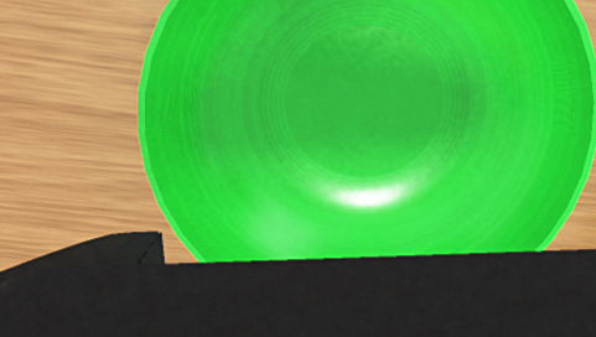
The z-distance from the camera to the surface at [550, 122] is 25.6 centimeters.
The bowl located at [368, 86] sits 28.2 centimeters from the camera.
Comparing the surface at [550, 74] with the surface at [337, 120], the object at greater depth is the surface at [337, 120].
The distance separating the bowl located at [368, 86] and the surface at [550, 74] is roughly 8.6 centimeters.
The surface at [487, 71] is at a depth of 26.9 centimeters.
The distance between the lens and the surface at [434, 25] is 26.8 centimeters.
In the real scene, the surface at [434, 25] and the surface at [337, 120] are separated by 6.8 centimeters, point to point.
